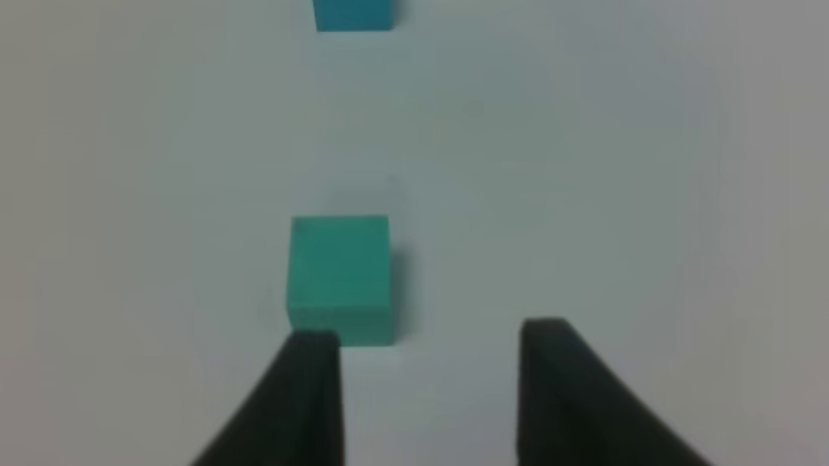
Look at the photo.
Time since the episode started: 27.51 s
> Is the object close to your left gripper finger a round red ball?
No, the object near my left finger is a green, box-shaped block.
> Relative to my gripper, is the teal block located at (339, 279) on the left or the right? Answer in a sentence.
With the gripper as reference, the teal block located at (339, 279) sits to the left.
> Along the tool's pointing axis, how far past the tip is the teal block located at (339, 279) (centimetres)? Answer in a sentence.
Moving straight along its axis, the tool tip reaches the level of the teal block located at (339, 279) after 20.7 centimetres.
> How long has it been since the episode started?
It has been 27.51 seconds since the episode started.
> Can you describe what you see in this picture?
Two dark gripper fingers reach in from the bottom over a pale, smooth surface, with a green block near the left finger and part of a blue block at the top edge.
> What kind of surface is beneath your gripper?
It is a plain, smooth, pale grey surface.
